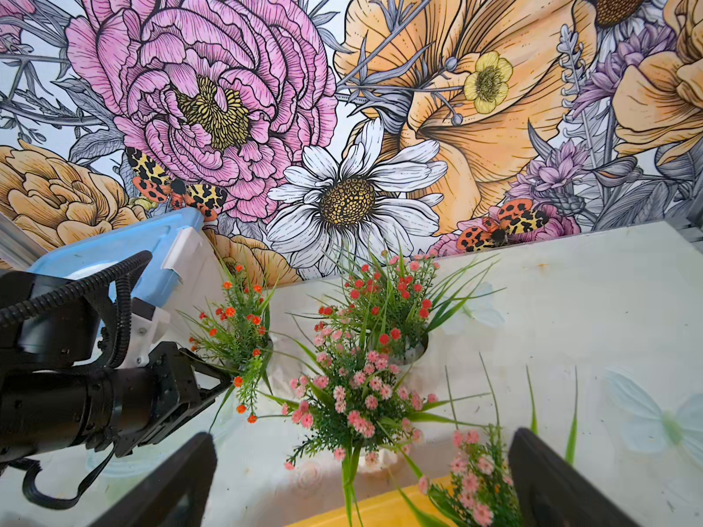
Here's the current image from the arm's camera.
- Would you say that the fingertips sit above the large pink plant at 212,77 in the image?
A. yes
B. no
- B
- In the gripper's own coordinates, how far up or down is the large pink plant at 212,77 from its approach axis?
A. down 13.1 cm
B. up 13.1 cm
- B
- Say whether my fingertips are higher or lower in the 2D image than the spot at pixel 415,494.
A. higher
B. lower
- A
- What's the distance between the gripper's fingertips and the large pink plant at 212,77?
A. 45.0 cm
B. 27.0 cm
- A
